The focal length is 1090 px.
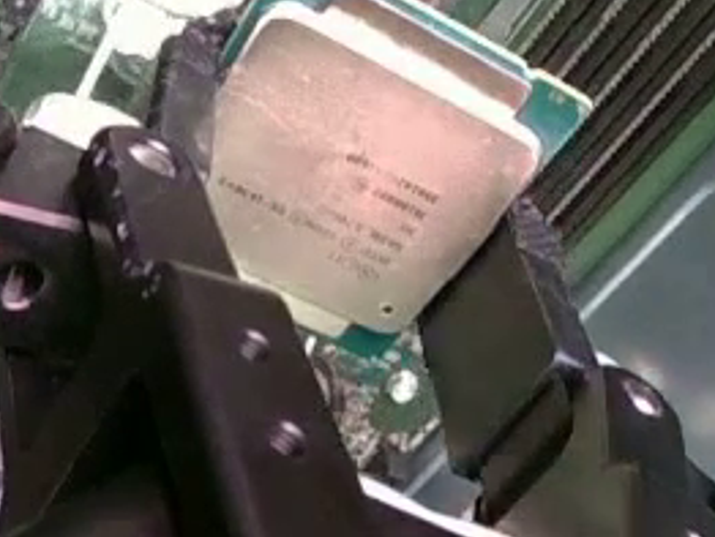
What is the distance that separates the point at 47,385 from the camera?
4.28 inches

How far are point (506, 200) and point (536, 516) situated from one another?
0.05 meters

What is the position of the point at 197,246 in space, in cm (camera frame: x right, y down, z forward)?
(-1.5, -0.2, 10.3)

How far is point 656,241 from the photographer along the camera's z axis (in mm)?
239

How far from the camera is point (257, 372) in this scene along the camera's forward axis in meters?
0.09

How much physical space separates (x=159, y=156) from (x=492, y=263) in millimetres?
55

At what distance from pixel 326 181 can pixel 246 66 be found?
0.02 metres

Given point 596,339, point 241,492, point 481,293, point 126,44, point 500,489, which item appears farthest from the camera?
point 596,339

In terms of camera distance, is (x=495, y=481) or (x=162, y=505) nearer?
(x=162, y=505)

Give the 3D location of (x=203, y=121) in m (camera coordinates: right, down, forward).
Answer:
(-0.019, -0.018, 0.133)

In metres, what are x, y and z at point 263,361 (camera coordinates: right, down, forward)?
(-0.008, 0.008, 0.088)

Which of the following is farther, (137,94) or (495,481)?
(137,94)

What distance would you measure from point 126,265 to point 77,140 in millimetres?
30

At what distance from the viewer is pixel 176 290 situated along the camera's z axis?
91 millimetres

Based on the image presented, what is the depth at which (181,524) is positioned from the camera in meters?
0.08

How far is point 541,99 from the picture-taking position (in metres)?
0.15

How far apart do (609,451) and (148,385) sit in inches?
2.01

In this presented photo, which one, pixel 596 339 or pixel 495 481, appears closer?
pixel 495 481

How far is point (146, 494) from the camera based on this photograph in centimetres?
7.9

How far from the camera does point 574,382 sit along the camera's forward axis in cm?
13.2

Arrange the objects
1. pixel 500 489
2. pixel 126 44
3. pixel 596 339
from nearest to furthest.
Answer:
pixel 500 489 < pixel 126 44 < pixel 596 339

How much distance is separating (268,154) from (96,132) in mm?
27

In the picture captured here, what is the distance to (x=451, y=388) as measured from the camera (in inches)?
5.87
